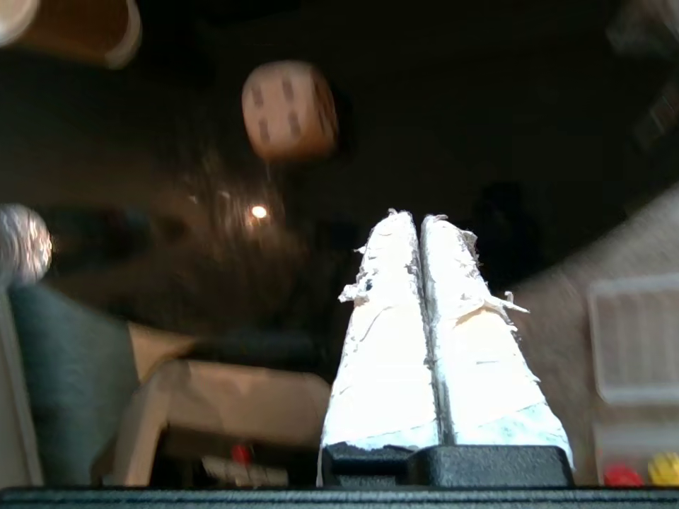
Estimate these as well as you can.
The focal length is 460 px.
Is it the yellow die seen at 668,468 or point 106,360 that's closer to the camera?
Answer: the yellow die seen at 668,468
depth of point 141,436
Round it. Spell it out.
Answer: eighty-three centimetres
Quick one: point 327,145 or point 539,93, which is farther out from the camera?
Answer: point 327,145
Which lies at a shorter distance from the camera: point 467,216 or point 56,267?
Answer: point 467,216
The yellow die seen at 668,468 from point 141,436, distance? Round it. Spell it out.
Answer: eighty-six centimetres
what's the real distance point 52,162 to point 327,145
Round it. Spell it out.
Answer: twenty-seven centimetres
